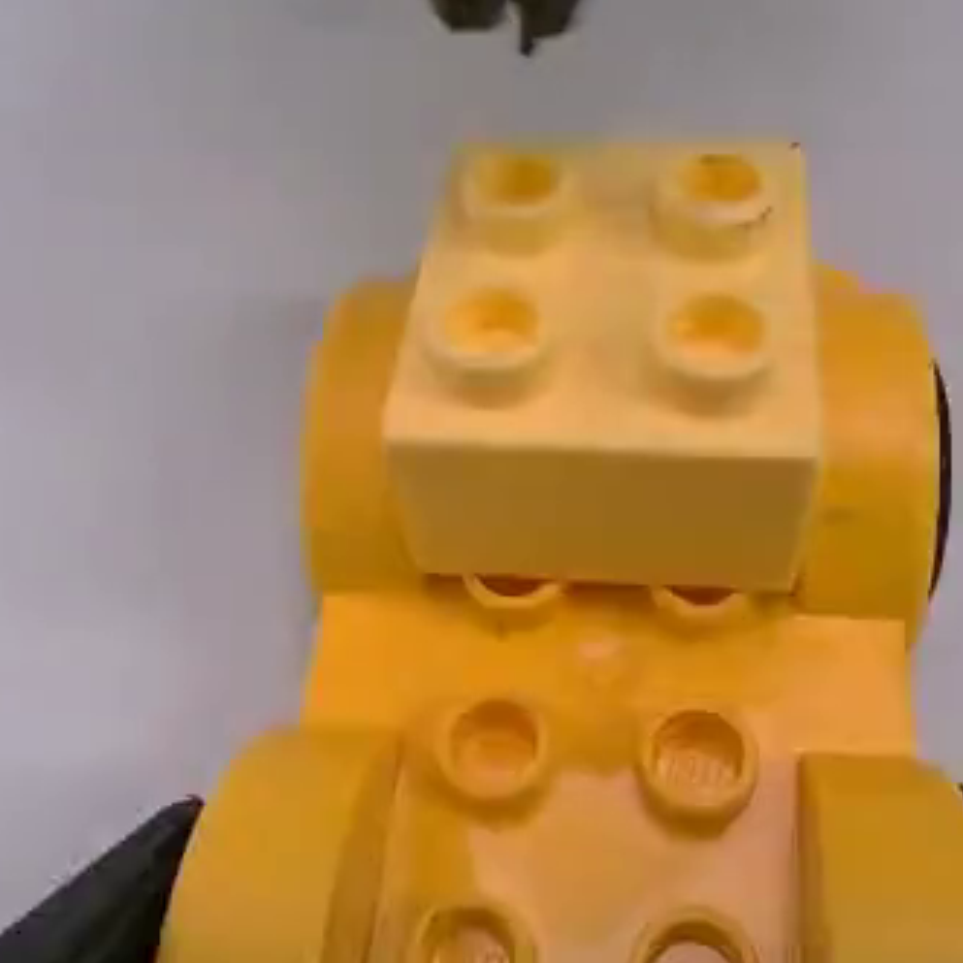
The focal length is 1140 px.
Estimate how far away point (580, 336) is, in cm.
9.0
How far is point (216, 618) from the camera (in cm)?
12.2
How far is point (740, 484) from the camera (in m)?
0.085
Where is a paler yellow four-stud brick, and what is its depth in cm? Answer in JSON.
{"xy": [606, 420], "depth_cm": 8.5}
